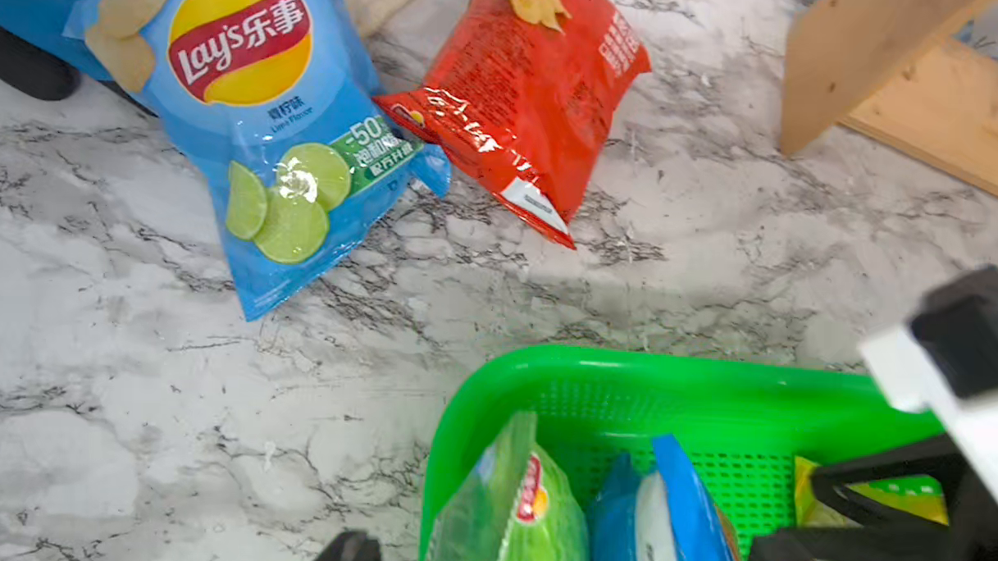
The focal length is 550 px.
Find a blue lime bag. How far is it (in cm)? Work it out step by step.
Pixel: (262, 84)
Opposite edges: (184, 154), (362, 45)
Size in the image = √((362 - 184)² + (154 - 45)²) = 209 px
Actual size ≈ 11.8 cm
Depth = focal length · actual size / size in the image = 550 · 11.8 / 209 = 31.1 cm
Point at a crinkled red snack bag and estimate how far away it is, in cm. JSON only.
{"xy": [540, 61], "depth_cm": 38.3}
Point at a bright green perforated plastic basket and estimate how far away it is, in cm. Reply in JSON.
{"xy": [748, 416], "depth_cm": 38.5}
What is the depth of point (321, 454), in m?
0.345
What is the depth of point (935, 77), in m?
0.529
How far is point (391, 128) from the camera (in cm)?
36.1
